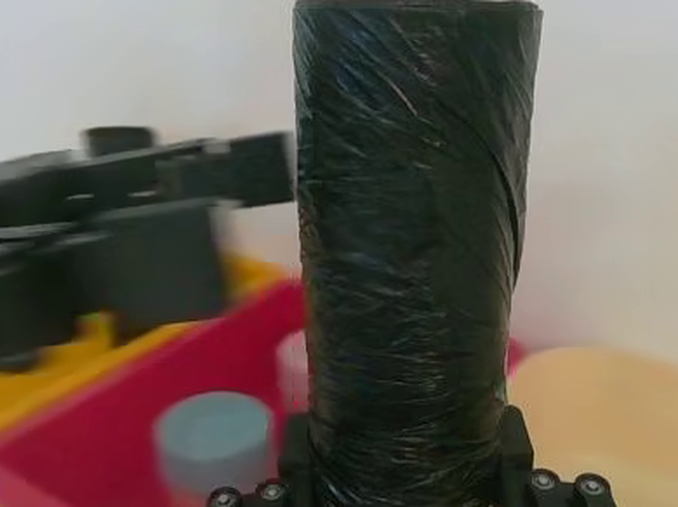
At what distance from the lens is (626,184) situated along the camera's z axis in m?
0.350

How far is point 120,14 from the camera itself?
0.510 metres

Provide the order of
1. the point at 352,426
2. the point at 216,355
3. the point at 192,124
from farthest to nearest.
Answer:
the point at 192,124
the point at 216,355
the point at 352,426

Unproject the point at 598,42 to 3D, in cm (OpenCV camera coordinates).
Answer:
(12.9, -10.5, 33.6)

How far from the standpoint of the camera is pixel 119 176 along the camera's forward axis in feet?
0.553

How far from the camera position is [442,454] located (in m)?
0.139

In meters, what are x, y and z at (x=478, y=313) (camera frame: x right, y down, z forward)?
(0.027, 0.011, 0.129)

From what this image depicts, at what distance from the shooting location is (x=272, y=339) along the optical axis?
458mm

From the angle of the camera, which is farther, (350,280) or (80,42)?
(80,42)

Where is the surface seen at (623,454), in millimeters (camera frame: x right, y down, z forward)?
(164, 116, 378)

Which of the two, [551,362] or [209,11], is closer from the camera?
[551,362]

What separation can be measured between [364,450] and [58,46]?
0.516 metres

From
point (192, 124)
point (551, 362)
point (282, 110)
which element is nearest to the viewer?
point (551, 362)

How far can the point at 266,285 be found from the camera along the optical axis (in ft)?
1.544

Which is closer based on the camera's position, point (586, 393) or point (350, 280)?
point (350, 280)

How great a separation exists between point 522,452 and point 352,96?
0.291 ft

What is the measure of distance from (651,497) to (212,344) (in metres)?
0.267

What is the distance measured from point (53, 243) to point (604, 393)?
0.333 metres

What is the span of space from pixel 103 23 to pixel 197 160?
1.331 ft

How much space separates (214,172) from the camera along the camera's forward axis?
17.2cm

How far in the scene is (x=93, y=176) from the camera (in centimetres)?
16.7

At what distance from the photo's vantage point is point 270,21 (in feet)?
1.448

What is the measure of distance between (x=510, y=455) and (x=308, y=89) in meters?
0.090
